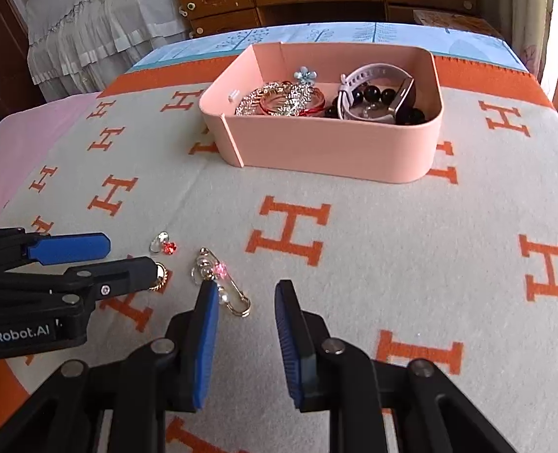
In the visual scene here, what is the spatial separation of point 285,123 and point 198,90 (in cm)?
20.8

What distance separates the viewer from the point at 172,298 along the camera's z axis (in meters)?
0.172

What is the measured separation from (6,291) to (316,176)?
193mm

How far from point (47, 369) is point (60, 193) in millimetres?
206

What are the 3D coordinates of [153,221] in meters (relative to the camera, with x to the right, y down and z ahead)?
(-0.095, -0.003, 0.213)

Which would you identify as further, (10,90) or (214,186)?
(10,90)

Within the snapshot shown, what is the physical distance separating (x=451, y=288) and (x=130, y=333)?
188mm

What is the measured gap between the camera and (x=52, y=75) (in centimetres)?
145.8

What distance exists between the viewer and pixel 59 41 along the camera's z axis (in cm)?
120.6

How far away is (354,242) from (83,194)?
0.261 meters

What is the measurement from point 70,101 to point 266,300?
1.137 metres

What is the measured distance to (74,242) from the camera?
16.4 cm

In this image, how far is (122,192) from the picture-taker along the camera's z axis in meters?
0.244

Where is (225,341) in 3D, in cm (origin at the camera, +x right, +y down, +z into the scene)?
(-2.7, 6.2, 15.0)

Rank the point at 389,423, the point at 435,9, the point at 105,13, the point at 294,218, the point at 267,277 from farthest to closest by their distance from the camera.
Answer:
the point at 105,13
the point at 435,9
the point at 294,218
the point at 267,277
the point at 389,423

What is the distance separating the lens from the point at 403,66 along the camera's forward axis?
22.8 centimetres

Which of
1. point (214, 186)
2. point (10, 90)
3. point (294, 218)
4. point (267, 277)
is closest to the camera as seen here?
point (267, 277)

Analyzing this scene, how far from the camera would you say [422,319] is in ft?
0.447

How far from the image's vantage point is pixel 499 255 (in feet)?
0.469

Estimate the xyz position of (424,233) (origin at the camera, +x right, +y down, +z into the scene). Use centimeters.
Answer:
(8.7, 0.5, 16.4)

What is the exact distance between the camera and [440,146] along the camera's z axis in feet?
0.655

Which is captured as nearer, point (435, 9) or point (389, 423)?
point (389, 423)

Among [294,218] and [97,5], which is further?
[97,5]
